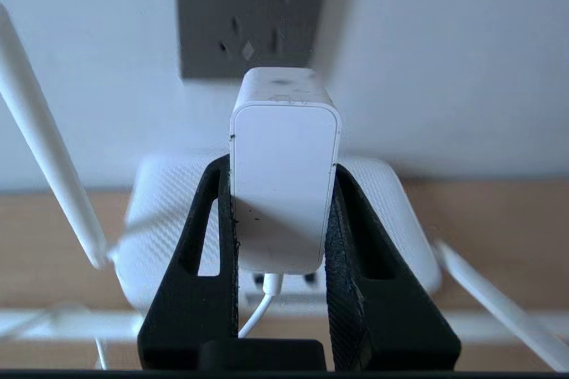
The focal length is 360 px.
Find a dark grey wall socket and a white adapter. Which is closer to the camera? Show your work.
Dark grey wall socket: pixel (251, 27), depth: about 21.8 cm
White adapter: pixel (283, 186), depth: about 10.4 cm
Depths: 10.4 < 21.8
Answer: white adapter
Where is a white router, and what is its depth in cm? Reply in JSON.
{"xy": [388, 202], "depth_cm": 27.5}
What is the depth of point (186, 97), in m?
0.258
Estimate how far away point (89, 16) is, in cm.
21.3
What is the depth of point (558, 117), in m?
0.293
